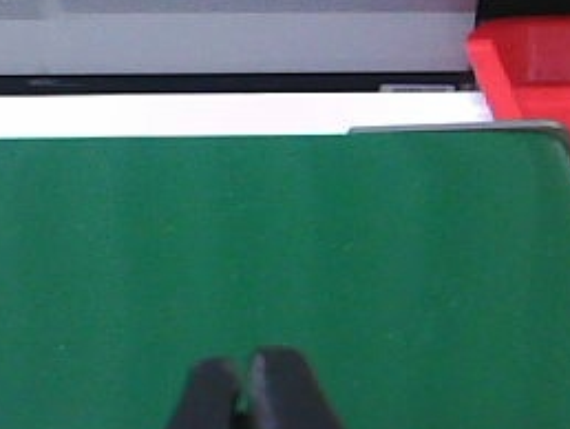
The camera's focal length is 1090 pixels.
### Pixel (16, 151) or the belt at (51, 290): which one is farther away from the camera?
Pixel (16, 151)

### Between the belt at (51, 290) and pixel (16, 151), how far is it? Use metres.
0.083 meters

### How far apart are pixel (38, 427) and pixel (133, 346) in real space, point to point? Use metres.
0.036 meters

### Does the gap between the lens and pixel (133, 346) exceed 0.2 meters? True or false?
True

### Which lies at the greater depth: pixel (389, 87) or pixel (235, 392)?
Pixel (389, 87)

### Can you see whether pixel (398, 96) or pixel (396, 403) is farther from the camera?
Pixel (398, 96)

